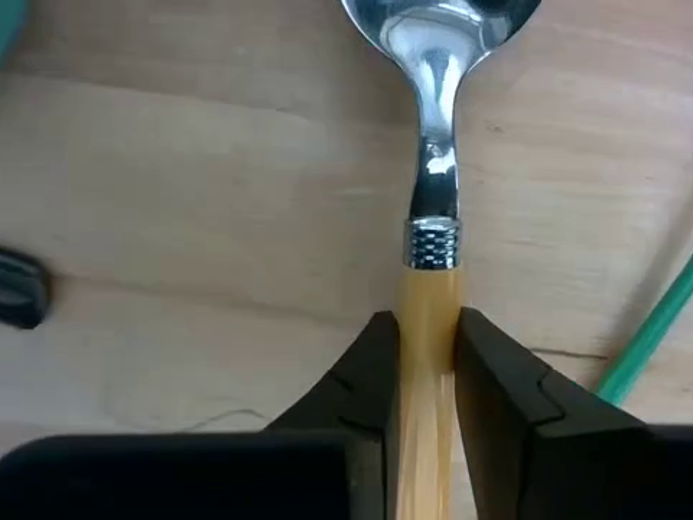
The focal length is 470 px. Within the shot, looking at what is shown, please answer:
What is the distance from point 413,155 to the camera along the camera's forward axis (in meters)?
0.105

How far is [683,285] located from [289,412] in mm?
102

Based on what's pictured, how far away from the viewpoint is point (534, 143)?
0.339 ft

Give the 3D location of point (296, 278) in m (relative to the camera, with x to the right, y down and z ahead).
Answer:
(-0.012, 0.004, 0.117)

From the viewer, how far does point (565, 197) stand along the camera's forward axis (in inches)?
4.22

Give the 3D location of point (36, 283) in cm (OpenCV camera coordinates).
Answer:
(-7.3, 0.6, 11.8)

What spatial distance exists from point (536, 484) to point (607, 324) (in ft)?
0.249

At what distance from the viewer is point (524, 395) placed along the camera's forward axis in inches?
2.57

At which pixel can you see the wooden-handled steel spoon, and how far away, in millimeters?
(430, 174), 89 millimeters

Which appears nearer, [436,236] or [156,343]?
[436,236]

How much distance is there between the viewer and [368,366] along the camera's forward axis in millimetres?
76

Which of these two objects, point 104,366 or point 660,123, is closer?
point 660,123

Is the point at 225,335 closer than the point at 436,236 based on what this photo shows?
No

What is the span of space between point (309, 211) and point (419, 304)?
3.6 centimetres

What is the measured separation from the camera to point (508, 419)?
0.065m

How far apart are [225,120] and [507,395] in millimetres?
80

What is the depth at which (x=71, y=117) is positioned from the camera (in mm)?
106

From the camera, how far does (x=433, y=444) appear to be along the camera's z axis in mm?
91
